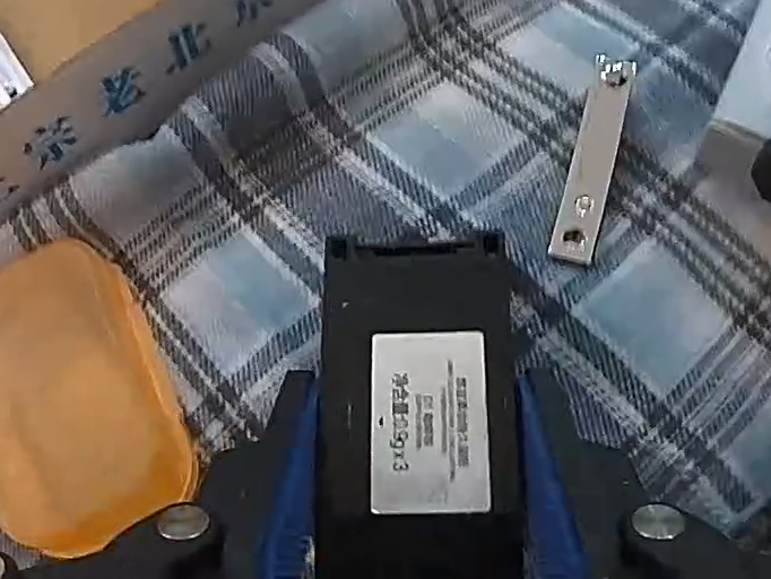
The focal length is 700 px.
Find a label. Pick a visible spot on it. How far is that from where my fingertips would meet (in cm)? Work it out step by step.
Where the fingertips would meet: pixel (418, 392), depth: about 13.1 cm
Label: pixel (430, 405), depth: about 11.1 cm
Forward = object depth - fingertip depth = 11.1 - 13.1 = -2.0 cm
Right of the fingertips: about 0.2 cm
Down from the fingertips: about -0.3 cm
Total distance = sqrt(forward^2 + right^2 + down^2) = sqrt((-2.0)^2 + 0.2^2 + (-0.3)^2) = 2.0 cm
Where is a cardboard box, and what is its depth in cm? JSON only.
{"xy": [110, 42], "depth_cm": 13.0}
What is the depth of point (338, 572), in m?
0.100
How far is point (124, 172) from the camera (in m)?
0.136
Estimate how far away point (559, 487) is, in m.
0.085
